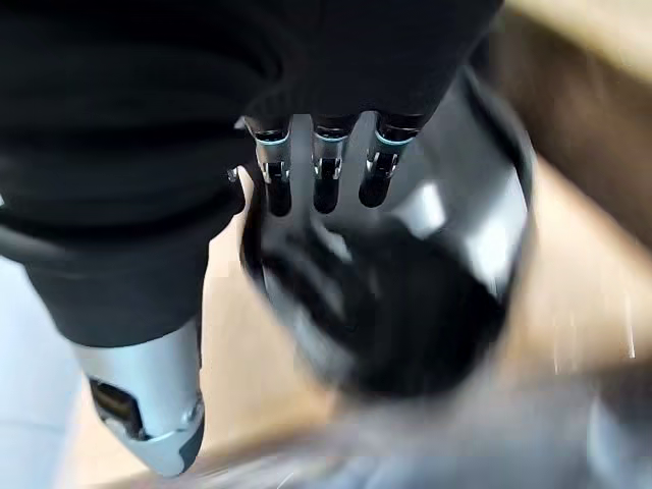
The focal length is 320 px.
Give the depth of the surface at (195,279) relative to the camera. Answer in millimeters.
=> Approx. 69mm.
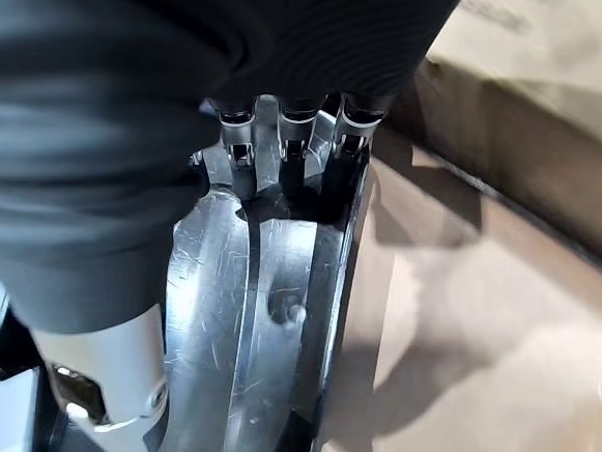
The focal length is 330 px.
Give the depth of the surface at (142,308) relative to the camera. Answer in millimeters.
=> Approx. 66mm.
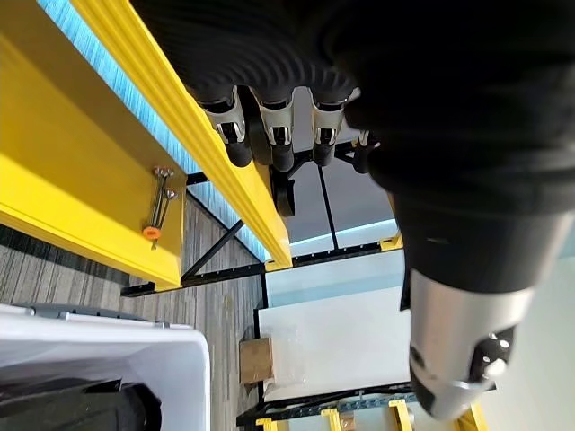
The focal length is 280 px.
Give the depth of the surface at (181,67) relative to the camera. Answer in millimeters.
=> Approx. 87mm.
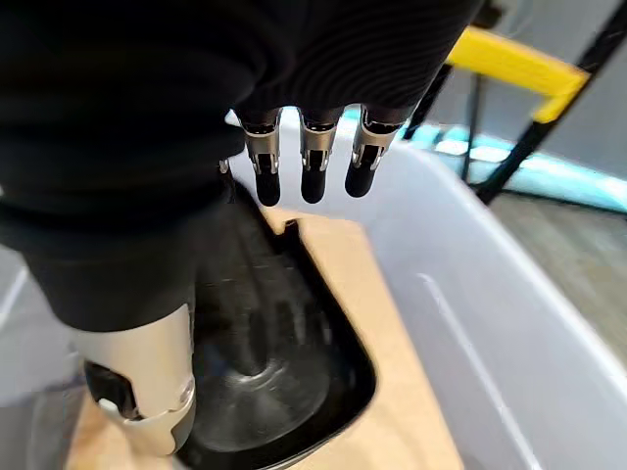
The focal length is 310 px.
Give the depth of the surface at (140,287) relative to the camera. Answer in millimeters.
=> Approx. 63mm.
